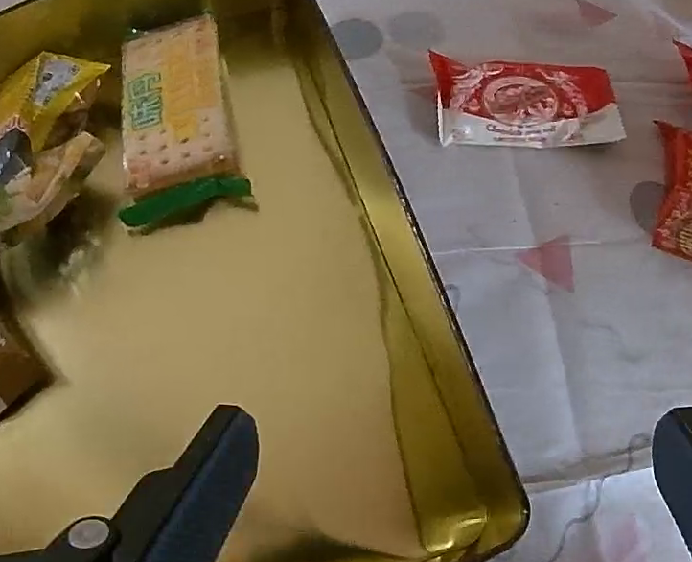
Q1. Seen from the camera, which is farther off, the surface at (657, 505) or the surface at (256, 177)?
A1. surface at (256, 177)

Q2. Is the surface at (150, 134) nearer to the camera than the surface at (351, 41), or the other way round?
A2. surface at (150, 134)

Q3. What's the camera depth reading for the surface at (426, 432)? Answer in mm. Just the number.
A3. 204

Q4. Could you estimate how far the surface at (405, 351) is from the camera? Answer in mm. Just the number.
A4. 216

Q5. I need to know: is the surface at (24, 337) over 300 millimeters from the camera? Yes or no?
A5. no

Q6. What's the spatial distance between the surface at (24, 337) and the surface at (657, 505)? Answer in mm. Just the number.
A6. 256

